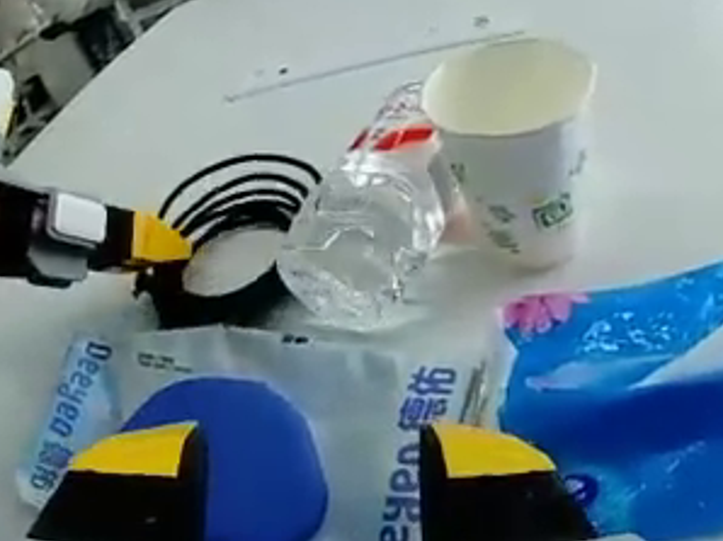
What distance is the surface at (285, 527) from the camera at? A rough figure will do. Roughly 18 centimetres from the viewpoint.
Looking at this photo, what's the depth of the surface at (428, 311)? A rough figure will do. That's 24 centimetres.
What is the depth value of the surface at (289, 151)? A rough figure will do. 37 centimetres from the camera.
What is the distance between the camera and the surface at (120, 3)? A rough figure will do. 243 centimetres.
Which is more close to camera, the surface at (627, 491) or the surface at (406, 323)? Going with the surface at (627, 491).
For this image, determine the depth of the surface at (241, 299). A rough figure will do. The depth is 27 centimetres.
